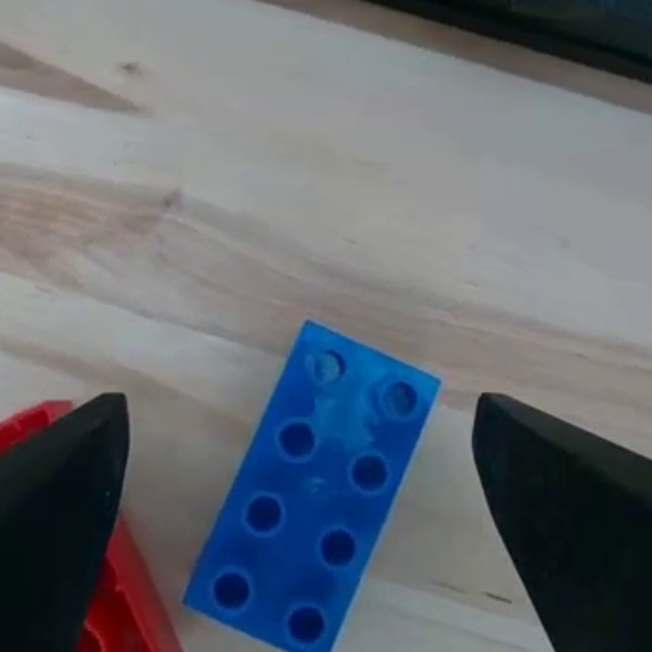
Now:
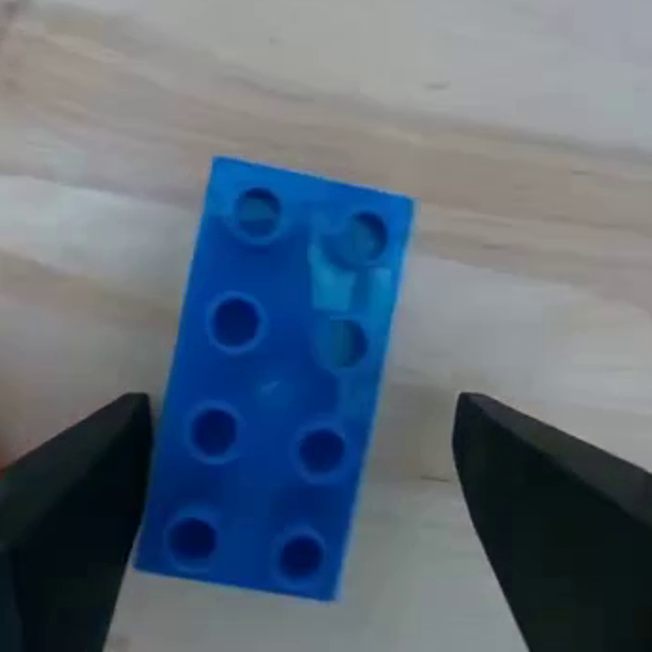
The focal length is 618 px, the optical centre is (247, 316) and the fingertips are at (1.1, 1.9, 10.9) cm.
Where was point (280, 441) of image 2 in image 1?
[310, 532]
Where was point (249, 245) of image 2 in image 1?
[318, 388]
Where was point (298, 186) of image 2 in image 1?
[361, 354]
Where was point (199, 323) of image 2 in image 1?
[270, 435]
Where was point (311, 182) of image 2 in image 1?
[370, 353]
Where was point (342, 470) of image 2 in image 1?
[350, 566]
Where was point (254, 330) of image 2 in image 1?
[310, 448]
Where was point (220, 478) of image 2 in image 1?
[262, 549]
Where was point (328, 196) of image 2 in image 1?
[380, 365]
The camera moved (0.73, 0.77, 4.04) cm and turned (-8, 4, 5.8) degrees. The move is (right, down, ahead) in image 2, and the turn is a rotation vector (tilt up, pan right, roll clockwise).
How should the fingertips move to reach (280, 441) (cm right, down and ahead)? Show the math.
Match in image 1: (310, 532)
Lens distortion: small
With the camera's turn undone = (310, 532) rotated by (8, -4, -5.8) degrees = (281, 433)
Parallax in y = 433 - 441 = -8 px, too small to triangulate
Depth by eye: about 9.2 cm
Right of the camera = (x - centre x) * depth / focal length = (280 - 247) * 9.2 / 618 = 0.5 cm
Down from the camera = (y - centre y) * depth / focal length = (441 - 316) * 9.2 / 618 = 1.9 cm
From the fingertips = (right, down, depth) - fingertips = (0.5, 1.9, 9.2) - (1.1, 1.9, 10.9) = (-0.6, 0.0, -1.7) cm
Between the fingers? yes
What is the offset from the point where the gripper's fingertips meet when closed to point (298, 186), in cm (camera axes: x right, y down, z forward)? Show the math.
Match in image 1: (361, 354)
Lens distortion: small
With the camera's turn undone = (361, 354) rotated by (8, -4, -5.8) degrees = (316, 258)
Parallax in y = 258 - 186 = 72 px
Pixels from centre = 258 - 316 = -58 px
Depth = (focal length * move down - pixels from centre * move ahead) / parallax = (618 * 0.77 - (-58) * 4.04) / 72 = (475.86 - (-234.32)) / 72 = 710.18 / 72 = 9.9 cm
Right of the camera = (x - centre x) * depth / focal length = (298 - 247) * 9.9 / 618 = 0.8 cm
Down from the camera = (y - centre y) * depth / focal length = (186 - 316) * 9.9 / 618 = -2.1 cm
From the fingertips = (right, down, depth) - fingertips = (0.8, -2.1, 9.9) - (1.1, 1.9, 10.9) = (-0.3, -4.0, -1.0) cm
Between the fingers? no
